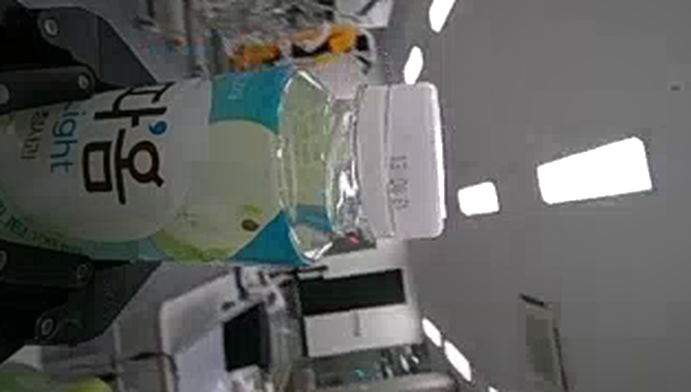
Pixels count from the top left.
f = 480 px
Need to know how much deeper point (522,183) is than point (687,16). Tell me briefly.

1.91 m.

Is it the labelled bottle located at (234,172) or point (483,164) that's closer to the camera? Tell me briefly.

Pretty sure it's the labelled bottle located at (234,172).

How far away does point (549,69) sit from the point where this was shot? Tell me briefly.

It's 3.37 m away.

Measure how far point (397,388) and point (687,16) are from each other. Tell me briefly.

Around 6.31 m.

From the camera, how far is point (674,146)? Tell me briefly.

It's 2.26 m away.

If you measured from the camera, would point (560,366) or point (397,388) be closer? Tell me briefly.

Point (560,366) is closer.

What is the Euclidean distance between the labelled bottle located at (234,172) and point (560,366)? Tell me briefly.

Around 4.14 m, point to point.

